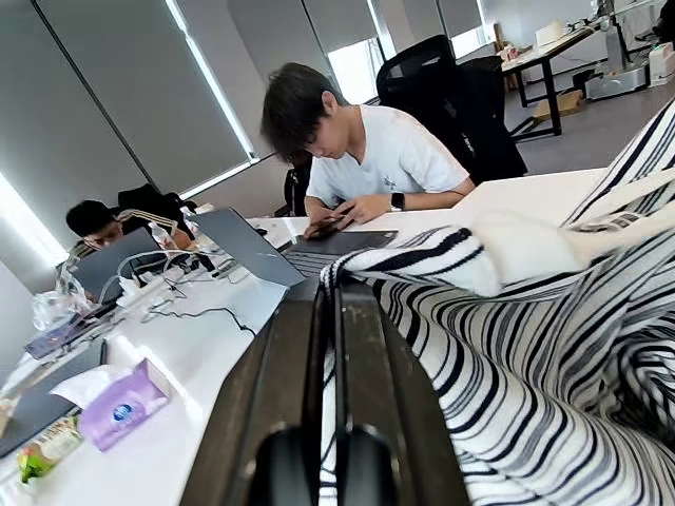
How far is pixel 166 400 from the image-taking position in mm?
557

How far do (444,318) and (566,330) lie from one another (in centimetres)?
8.1

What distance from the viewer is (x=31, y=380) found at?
40.08 inches

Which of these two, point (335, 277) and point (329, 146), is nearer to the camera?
point (335, 277)

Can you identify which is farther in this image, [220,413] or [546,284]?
[546,284]

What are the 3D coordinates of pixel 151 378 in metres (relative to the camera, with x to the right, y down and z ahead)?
(-0.327, 0.187, 0.553)

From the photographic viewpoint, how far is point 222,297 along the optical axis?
36.16 inches

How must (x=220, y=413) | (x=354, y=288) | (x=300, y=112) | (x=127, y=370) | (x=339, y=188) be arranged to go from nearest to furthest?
(x=220, y=413) → (x=354, y=288) → (x=127, y=370) → (x=300, y=112) → (x=339, y=188)

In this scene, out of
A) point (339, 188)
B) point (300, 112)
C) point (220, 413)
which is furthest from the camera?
point (339, 188)

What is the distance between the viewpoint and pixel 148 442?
0.493 metres

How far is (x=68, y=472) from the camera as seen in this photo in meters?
0.513

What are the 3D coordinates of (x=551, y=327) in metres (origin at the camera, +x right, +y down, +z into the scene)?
(0.091, 0.024, 0.138)

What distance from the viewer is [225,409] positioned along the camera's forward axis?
0.056 metres

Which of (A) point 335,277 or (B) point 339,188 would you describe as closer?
(A) point 335,277

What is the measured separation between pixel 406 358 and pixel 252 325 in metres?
0.658

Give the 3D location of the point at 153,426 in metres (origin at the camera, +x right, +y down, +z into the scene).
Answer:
(-0.304, 0.254, 0.521)

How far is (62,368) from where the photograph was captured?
97.0cm

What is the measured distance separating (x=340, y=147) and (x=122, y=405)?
0.751 metres

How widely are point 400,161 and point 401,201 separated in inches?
4.16

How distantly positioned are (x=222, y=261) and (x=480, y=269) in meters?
1.319

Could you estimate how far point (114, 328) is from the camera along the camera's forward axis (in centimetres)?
112.2

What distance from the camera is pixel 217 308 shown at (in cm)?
85.5

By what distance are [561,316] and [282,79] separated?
85.3 centimetres
